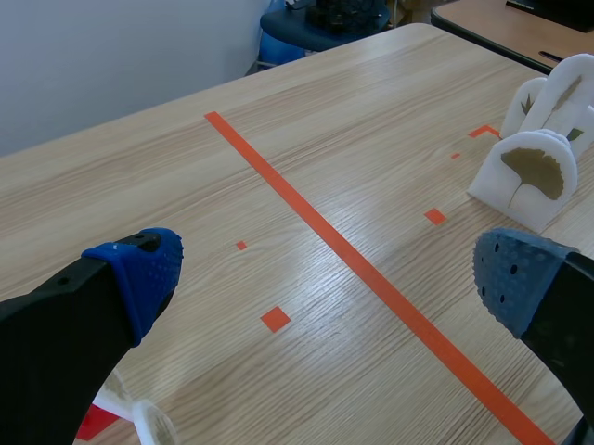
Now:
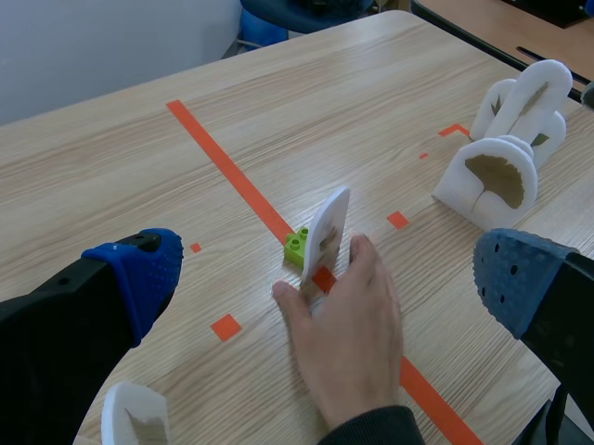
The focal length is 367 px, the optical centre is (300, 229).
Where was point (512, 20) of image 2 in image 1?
[532, 27]
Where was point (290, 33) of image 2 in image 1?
[307, 53]
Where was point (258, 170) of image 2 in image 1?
[295, 173]
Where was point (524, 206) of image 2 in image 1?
[564, 197]
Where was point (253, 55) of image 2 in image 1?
[283, 68]
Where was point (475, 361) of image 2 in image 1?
[525, 349]
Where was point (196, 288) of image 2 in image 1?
[244, 283]
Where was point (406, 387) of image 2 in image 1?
[457, 375]
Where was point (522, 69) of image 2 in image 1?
[547, 70]
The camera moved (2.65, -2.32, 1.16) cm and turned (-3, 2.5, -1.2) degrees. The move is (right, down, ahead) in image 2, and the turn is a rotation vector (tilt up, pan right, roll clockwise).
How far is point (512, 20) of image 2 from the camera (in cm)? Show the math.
Match in image 1: (532, 27)
Lens distortion: small
Corrected for the turn = (532, 27) rotated by (3, -2.5, 1.2) degrees = (521, 12)
Parallax in x = 521 - 512 = 9 px, too small to triangulate
Estimated depth ≈ 74.5 cm
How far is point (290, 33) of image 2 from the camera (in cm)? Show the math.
Match in image 1: (307, 53)
Lens distortion: small
Corrected for the turn = (307, 53) rotated by (3, -2.5, 1.2) degrees = (295, 29)
Parallax in x = 295 - 290 = 5 px, too small to triangulate
Estimated depth ≈ 177.3 cm
